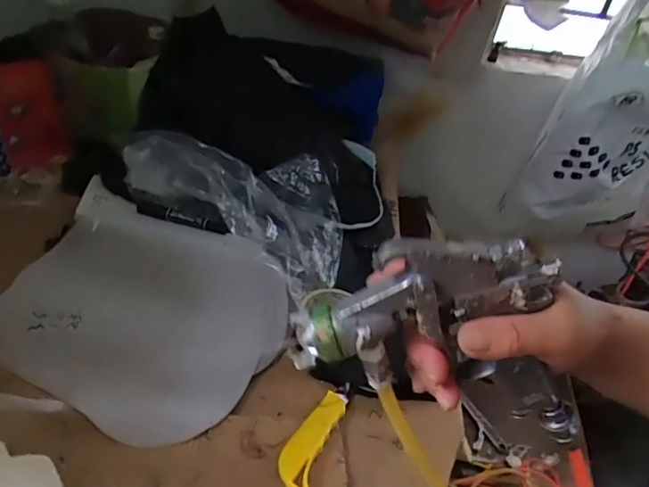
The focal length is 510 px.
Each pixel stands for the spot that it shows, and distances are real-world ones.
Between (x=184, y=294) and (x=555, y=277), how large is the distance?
20.44 inches

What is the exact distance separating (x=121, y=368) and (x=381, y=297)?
0.499 m

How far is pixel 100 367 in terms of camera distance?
63.9cm

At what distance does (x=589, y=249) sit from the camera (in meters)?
1.497

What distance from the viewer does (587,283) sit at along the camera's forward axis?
4.865 ft

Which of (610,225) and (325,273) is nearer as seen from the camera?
(325,273)

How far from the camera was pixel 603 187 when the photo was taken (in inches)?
45.01

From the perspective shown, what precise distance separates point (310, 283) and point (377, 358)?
0.448m

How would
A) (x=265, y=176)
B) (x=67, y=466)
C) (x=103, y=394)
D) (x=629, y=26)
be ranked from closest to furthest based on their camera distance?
(x=67, y=466) < (x=103, y=394) < (x=265, y=176) < (x=629, y=26)

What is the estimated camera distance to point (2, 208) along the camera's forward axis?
0.791 meters

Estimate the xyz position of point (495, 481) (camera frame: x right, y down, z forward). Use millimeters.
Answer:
(441, 614, 1310)

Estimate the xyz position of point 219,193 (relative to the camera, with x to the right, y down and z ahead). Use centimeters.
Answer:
(-15.5, -7.4, 75.0)

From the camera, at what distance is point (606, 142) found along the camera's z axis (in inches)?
41.62

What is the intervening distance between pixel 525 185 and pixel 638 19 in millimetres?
403

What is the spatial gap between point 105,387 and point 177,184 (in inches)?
11.87

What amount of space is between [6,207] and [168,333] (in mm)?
367

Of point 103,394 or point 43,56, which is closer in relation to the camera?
point 103,394

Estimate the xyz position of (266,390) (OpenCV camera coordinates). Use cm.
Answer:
(-7.0, 17.9, 62.1)

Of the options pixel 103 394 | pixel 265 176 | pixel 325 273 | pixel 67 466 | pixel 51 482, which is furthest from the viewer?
pixel 265 176

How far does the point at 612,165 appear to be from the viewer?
3.676ft

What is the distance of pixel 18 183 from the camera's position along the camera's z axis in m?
0.838

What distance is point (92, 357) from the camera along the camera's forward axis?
2.105ft

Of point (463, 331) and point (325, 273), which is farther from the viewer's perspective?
point (325, 273)
